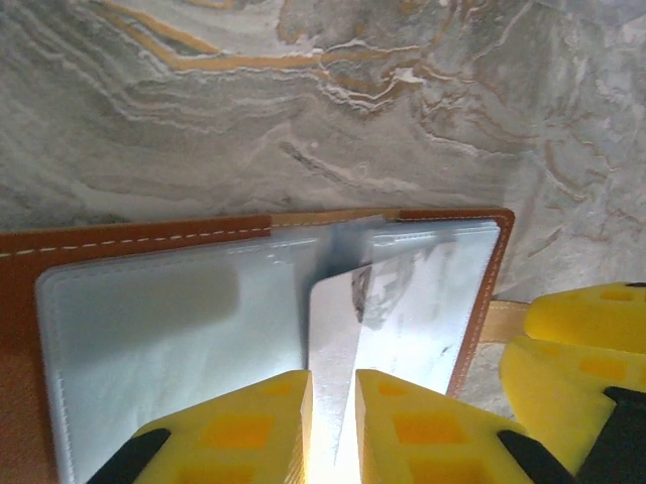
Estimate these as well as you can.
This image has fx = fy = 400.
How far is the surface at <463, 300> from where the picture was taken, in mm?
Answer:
I'd say 145mm.
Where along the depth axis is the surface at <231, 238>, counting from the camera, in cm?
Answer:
Maybe 8.9cm.
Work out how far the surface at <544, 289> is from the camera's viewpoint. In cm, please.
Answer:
19.5cm from the camera.
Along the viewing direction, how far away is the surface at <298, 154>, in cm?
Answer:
Close to 9.6cm.
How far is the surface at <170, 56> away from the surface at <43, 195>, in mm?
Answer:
Around 34mm, point to point.
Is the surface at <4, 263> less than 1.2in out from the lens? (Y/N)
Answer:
N
